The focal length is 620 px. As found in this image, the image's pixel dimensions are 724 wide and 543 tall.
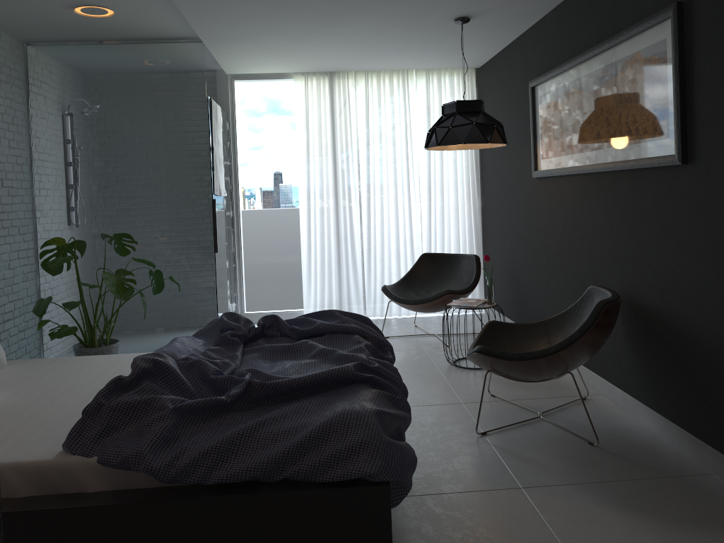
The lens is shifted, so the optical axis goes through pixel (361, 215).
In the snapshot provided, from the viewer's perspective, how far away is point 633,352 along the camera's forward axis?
337 centimetres

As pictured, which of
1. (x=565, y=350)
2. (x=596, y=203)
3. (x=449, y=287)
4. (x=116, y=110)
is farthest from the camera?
(x=449, y=287)

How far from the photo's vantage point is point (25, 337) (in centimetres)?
473

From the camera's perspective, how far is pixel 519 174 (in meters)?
5.14

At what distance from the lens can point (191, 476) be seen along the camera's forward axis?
1.97 meters

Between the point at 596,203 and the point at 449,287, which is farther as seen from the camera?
the point at 449,287

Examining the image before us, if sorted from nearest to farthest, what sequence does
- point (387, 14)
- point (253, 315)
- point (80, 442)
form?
1. point (80, 442)
2. point (387, 14)
3. point (253, 315)

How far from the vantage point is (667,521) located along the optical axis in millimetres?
2316

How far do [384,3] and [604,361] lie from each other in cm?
260

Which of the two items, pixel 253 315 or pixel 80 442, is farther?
pixel 253 315

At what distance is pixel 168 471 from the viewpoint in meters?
1.96

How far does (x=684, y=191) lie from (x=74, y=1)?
3701mm

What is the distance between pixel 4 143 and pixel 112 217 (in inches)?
36.7

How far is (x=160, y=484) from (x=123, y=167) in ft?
11.4

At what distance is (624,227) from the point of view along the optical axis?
3.41m

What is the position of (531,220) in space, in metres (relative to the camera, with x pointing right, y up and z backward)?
(1.33, -0.04, -4.89)

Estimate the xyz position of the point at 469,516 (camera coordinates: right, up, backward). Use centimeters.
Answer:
(42, -116, -241)

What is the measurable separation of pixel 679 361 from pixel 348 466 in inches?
71.2

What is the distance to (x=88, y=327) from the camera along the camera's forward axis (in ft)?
14.1

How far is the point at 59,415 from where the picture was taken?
2444 mm

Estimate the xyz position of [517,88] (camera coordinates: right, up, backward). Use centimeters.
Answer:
(127, 103, -509)

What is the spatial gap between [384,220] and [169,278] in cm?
237

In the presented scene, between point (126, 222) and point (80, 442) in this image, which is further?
point (126, 222)
